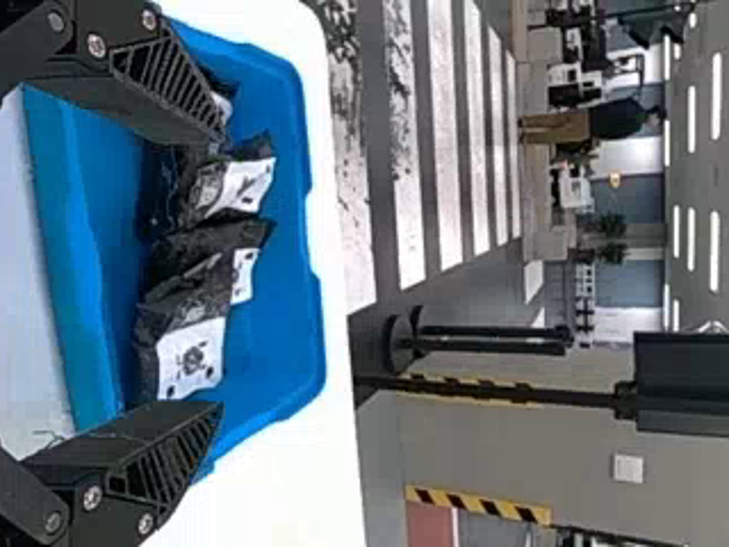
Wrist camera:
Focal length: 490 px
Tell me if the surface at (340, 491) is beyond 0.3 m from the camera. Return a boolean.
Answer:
true
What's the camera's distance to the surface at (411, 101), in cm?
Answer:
294.3
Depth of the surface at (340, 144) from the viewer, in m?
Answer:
2.207
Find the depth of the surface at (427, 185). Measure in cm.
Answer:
319.1
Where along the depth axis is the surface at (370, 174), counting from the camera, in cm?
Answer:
246.9
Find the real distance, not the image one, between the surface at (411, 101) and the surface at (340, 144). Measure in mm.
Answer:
951
